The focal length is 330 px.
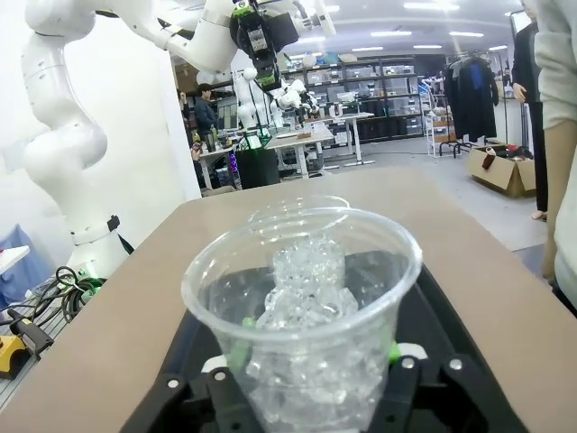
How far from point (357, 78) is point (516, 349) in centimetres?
578.6

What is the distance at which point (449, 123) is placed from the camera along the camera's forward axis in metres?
4.06

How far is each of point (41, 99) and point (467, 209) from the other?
2.90 m

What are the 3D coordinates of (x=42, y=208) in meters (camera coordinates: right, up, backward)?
(-1.632, 0.124, -1.825)

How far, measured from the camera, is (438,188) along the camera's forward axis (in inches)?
22.10

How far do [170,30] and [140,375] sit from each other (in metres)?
0.63

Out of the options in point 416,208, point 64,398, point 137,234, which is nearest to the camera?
point 64,398

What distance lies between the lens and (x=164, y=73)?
1569 mm

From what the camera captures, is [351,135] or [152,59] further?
[351,135]

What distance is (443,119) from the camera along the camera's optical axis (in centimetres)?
412.6

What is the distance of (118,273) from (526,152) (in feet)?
12.16

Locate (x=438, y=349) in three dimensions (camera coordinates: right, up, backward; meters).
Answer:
(0.120, -0.094, -0.221)

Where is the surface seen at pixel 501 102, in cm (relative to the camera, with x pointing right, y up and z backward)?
(297.5, 169.0, -353.7)

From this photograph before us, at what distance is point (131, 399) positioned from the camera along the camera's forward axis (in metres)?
0.23

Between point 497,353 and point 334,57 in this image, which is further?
point 334,57

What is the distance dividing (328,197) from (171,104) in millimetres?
1403

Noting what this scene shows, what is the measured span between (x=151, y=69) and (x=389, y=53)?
4.94m

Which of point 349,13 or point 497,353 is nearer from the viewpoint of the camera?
point 497,353

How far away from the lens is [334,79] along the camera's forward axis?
5251 millimetres

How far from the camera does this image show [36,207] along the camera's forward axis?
5.968ft

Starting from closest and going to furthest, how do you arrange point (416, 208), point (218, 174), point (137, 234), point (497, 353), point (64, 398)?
point (497, 353), point (64, 398), point (416, 208), point (137, 234), point (218, 174)

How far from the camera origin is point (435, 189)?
1.842 ft

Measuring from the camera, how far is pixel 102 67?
58.23 inches
